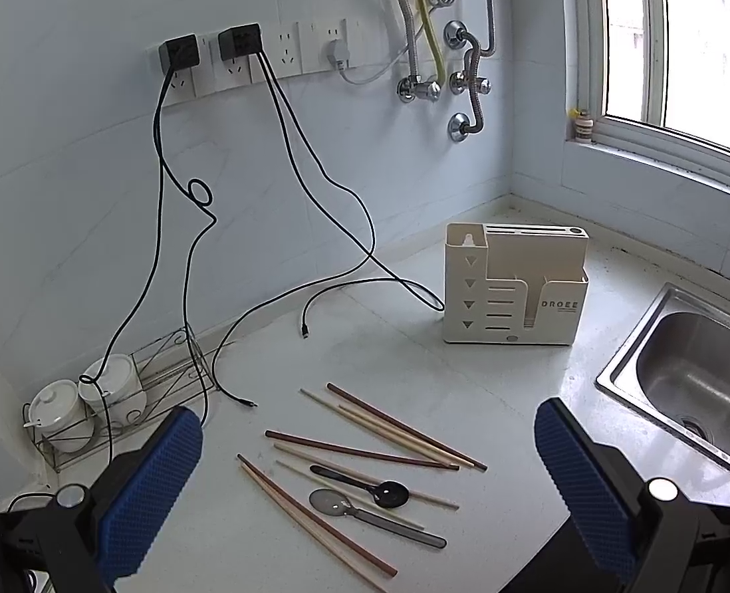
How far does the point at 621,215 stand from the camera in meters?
0.798

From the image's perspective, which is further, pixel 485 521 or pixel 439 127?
pixel 439 127

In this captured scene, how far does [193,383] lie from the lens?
1.967 feet

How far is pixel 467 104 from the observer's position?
2.647ft

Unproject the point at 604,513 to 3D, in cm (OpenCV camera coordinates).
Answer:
(5.1, 4.6, 6.7)

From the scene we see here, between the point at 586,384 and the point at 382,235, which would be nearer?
the point at 586,384

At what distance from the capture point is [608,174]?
783mm

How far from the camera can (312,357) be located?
24.94 inches

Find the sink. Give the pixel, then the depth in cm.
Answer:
[715,383], 58.4 cm

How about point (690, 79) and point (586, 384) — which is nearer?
point (586, 384)

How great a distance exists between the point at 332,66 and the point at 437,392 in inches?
20.73

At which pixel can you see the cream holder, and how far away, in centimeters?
(511,290), 54.8 centimeters

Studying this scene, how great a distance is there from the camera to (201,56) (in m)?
0.457

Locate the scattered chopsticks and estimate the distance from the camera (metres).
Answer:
[396, 427], 0.503 metres

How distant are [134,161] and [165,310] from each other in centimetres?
24.1

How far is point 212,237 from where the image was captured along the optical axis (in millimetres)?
601

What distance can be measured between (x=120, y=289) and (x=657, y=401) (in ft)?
3.069

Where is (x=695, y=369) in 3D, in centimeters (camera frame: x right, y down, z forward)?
(66.6, 14.9, 61.7)

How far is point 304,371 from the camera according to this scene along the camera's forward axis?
0.607 m

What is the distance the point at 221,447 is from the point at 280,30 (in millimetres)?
599
